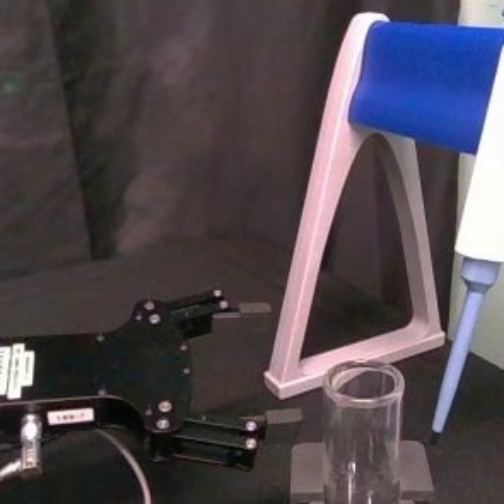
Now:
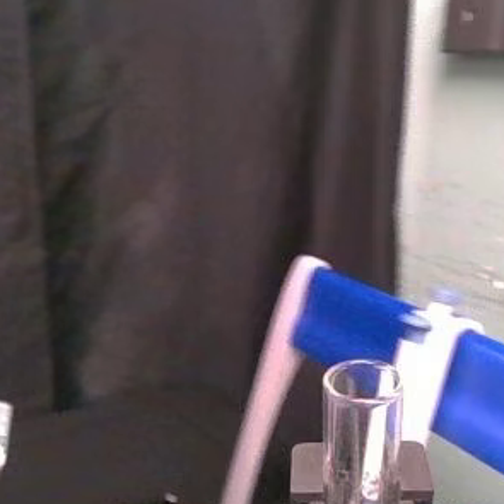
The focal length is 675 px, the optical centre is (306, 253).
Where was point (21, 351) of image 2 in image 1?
[47, 193]
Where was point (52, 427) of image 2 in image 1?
[83, 275]
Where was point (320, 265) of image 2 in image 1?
[378, 19]
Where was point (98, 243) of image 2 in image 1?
[120, 67]
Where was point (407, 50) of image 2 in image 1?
out of view
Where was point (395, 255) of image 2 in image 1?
hidden
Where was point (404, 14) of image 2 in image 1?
out of view
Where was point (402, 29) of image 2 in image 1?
out of view
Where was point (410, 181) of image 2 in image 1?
out of view
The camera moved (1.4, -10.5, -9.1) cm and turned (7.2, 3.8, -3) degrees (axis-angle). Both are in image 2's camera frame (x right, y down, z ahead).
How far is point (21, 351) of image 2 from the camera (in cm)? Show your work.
Match in image 1: (47, 193)
Lens distortion: small
With the camera's turn undone = (47, 193) rotated by (-7.2, -3.8, 3) degrees = (-3, 263)
Parallax in y = 263 - 351 = -88 px
Pixels from centre = 263 - 253 = 10 px
Depth = (focal length × move down - pixels from centre × move ahead) / parallax = (675 × (-10.5) - 10 × (-9.1)) / (-88) = (-7087.5 - (-91)) / (-88) = -6996.5 / (-88) = 79.5 cm
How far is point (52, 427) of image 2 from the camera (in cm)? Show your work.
Match in image 1: (83, 275)
Lens distortion: small
With the camera's turn undone = (83, 275) rotated by (-7.2, -3.8, 3) degrees = (26, 349)
Parallax in y = 349 - 427 = -78 px
Pixels from centre = 349 - 253 = 96 px
Depth = (focal length × move down - pixels from centre × move ahead) / parallax = (675 × (-10.5) - 96 × (-9.1)) / (-78) = (-7087.5 - (-873.6)) / (-78) = -6213.9 / (-78) = 79.7 cm
